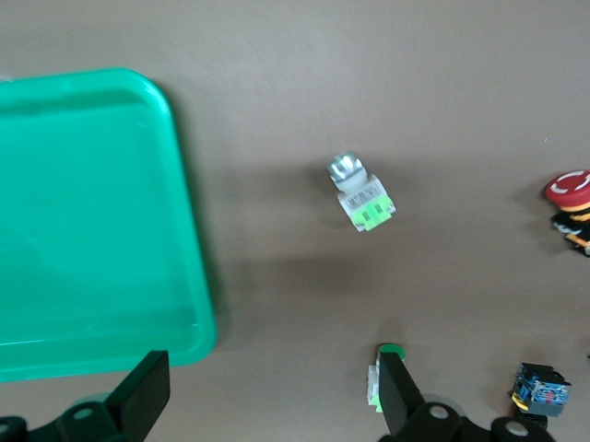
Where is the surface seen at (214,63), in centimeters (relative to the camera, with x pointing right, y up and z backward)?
(-6.8, 13.1, -28.7)

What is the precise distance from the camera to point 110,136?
30.6cm

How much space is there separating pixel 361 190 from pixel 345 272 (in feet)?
0.290

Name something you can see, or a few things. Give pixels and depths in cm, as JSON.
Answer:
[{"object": "green tray", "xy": [93, 221], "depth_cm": 32.9}]

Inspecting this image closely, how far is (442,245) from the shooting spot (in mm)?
332

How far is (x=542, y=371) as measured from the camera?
14.06 inches

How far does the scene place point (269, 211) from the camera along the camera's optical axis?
323mm

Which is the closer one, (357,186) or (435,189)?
(357,186)

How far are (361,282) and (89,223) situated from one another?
0.261 metres

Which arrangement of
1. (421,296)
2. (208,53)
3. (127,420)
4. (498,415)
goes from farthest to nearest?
(498,415) → (421,296) → (208,53) → (127,420)

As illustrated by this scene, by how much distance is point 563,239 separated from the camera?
1.075ft

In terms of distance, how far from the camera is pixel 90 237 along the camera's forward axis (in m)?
0.333

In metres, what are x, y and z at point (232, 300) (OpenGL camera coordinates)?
(-0.064, -0.074, -0.349)

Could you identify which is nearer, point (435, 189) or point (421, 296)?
point (435, 189)

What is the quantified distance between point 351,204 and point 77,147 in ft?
0.796

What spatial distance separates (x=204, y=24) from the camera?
0.279 meters

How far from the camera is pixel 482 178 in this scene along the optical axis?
12.30 inches

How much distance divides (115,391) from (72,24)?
0.295 meters
